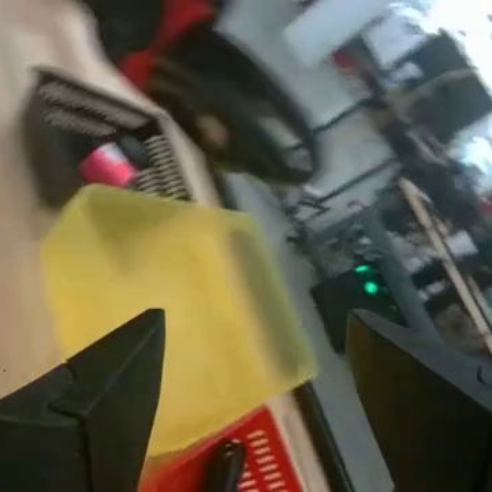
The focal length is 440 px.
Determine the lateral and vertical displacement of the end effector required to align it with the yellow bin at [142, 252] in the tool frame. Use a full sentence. Move the gripper 3.2 in to the left and 3.9 in down.
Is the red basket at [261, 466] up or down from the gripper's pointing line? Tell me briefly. Move down.
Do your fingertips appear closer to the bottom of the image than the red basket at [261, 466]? No.
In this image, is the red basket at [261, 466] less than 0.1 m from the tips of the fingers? No.
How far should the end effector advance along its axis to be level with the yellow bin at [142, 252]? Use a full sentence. Only counting the approach direction, the yellow bin at [142, 252] is forward of the fingertip plane by 12.1 in.
